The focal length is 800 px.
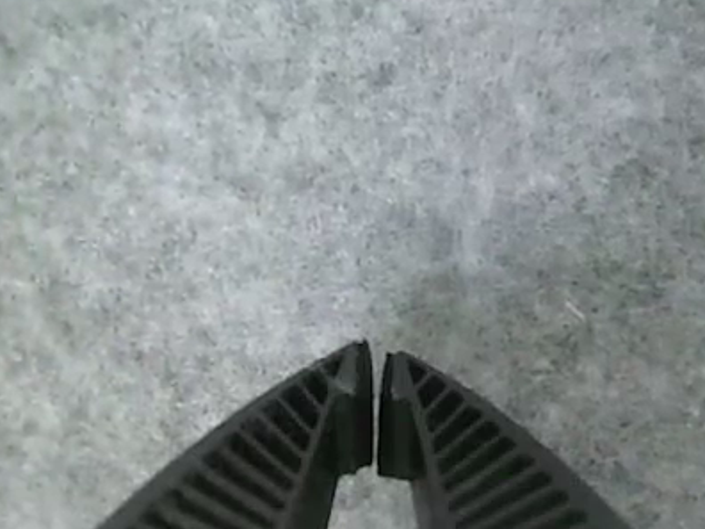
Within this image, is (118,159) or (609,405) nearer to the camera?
(609,405)

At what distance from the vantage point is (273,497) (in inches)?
3.90

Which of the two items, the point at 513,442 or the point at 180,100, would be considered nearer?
the point at 513,442

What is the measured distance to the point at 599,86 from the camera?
0.14 meters

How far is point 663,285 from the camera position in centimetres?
13.9

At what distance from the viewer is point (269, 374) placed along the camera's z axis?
151 millimetres

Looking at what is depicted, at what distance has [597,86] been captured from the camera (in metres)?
0.14

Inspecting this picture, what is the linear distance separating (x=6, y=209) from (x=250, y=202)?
1.91 inches

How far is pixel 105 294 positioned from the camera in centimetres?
15.9

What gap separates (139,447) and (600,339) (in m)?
0.09

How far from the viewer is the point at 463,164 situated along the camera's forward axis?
0.488 feet

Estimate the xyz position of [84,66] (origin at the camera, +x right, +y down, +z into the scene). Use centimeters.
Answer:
(-5.3, -4.0, 16.6)

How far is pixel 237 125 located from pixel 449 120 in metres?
0.04

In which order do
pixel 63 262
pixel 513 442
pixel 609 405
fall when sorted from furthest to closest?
pixel 63 262, pixel 609 405, pixel 513 442

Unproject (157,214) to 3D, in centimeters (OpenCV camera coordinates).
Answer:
(-3.7, -1.0, 15.9)

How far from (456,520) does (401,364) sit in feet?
0.12

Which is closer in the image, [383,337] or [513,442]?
[513,442]

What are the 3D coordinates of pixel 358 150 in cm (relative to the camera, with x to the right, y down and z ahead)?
(0.1, -2.2, 15.3)

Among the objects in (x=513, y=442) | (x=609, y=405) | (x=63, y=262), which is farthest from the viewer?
(x=63, y=262)

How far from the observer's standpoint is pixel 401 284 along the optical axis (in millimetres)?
148

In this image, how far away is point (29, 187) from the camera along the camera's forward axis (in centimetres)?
16.4

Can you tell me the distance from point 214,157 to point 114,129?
21 millimetres

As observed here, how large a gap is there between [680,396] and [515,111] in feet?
0.20
